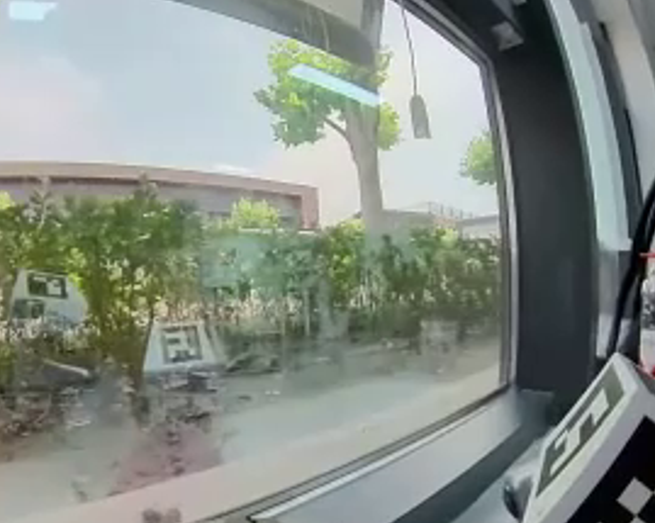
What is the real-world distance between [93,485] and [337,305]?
0.255 meters

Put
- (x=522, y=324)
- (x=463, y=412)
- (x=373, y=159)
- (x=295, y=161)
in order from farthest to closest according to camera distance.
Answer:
1. (x=522, y=324)
2. (x=463, y=412)
3. (x=373, y=159)
4. (x=295, y=161)

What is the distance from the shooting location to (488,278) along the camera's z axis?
57.3 centimetres

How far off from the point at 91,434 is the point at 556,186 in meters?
0.676

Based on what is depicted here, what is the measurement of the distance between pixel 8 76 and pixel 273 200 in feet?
0.701

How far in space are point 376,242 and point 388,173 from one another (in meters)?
0.082

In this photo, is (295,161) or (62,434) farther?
(295,161)

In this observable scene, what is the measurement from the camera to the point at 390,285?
0.407 metres

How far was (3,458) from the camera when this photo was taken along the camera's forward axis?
14.4cm

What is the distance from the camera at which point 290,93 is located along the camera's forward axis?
33.5cm

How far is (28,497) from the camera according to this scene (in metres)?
0.148

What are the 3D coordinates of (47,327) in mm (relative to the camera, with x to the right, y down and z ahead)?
(-168, 34, 179)

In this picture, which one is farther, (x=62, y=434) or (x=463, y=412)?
(x=463, y=412)

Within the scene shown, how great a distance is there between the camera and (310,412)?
0.313 meters

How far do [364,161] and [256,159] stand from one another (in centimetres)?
13.4

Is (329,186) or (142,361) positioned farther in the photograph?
(329,186)

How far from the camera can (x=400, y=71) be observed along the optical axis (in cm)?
46.1

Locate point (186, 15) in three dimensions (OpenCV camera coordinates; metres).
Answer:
(-0.102, -0.204, 0.267)

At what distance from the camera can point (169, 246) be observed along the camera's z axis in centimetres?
24.2

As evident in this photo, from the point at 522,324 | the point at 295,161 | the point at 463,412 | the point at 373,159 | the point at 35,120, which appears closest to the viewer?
the point at 35,120

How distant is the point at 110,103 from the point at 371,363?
12.87 inches

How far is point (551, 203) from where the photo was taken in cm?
57.1

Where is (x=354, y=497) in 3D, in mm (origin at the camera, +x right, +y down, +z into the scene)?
(29, 191, 266)
